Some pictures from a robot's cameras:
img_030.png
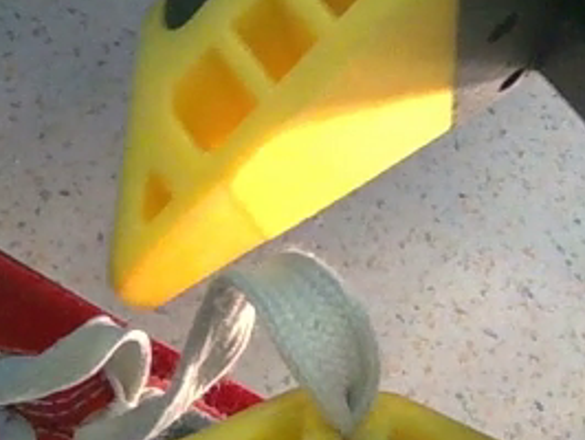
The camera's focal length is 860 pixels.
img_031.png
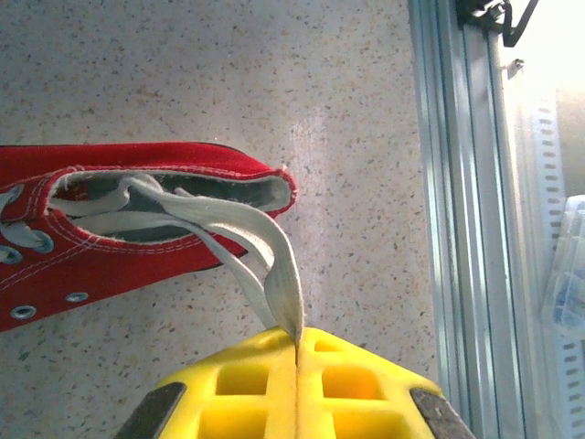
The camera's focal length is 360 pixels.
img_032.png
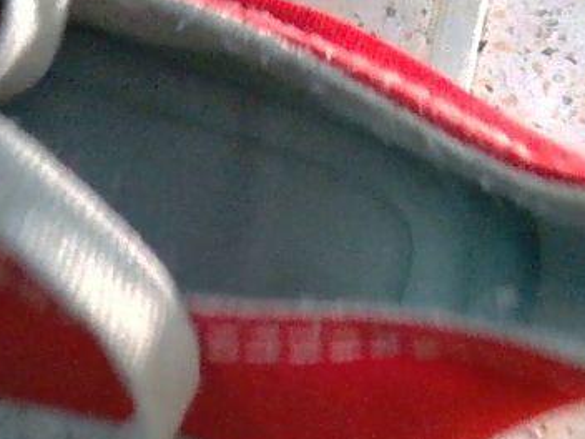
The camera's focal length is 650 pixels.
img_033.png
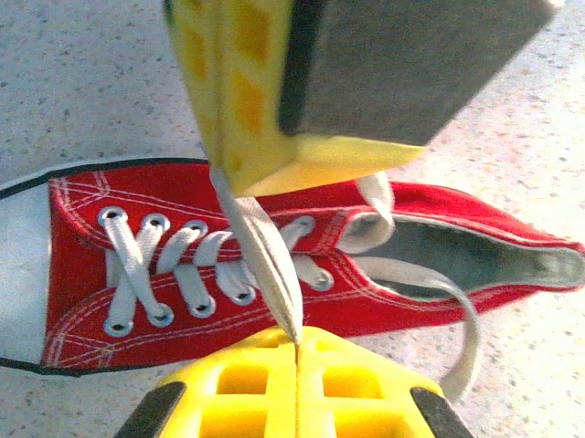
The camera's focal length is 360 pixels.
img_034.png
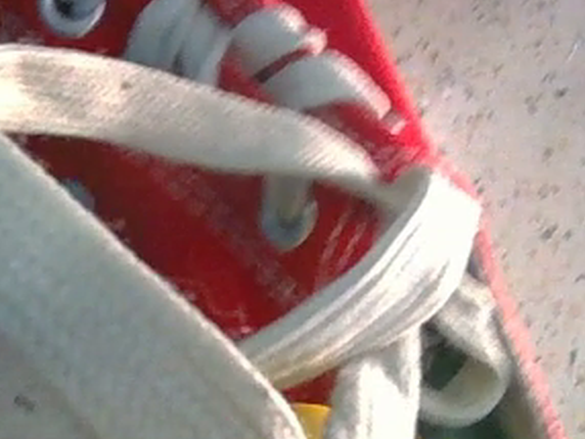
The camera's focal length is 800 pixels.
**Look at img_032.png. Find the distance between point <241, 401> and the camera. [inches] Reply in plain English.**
The estimated depth of point <241, 401> from the camera is 2.8 inches.

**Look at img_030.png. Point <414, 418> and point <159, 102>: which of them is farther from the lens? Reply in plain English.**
When point <414, 418> and point <159, 102> are compared by camera distance, the farther is point <159, 102>.

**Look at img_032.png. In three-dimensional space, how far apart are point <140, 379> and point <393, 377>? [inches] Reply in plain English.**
Straight-line distance, point <140, 379> to point <393, 377>: 1.1 inches.

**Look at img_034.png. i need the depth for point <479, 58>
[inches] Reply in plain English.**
Point <479, 58> has a depth from the camera of 8.1 inches.

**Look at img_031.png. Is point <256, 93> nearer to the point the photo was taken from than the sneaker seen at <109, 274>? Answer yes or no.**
No

